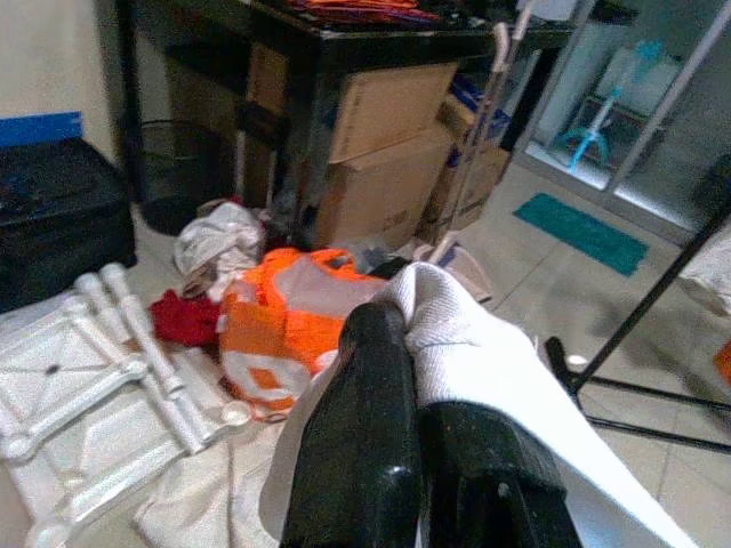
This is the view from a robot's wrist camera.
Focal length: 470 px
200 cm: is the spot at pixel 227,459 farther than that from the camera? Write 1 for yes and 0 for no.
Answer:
0
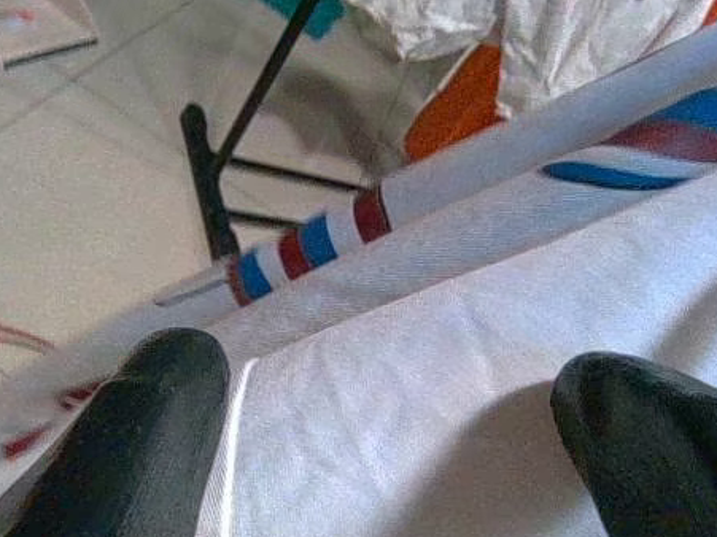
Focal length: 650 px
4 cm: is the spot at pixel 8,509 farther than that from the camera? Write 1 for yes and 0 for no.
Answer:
1
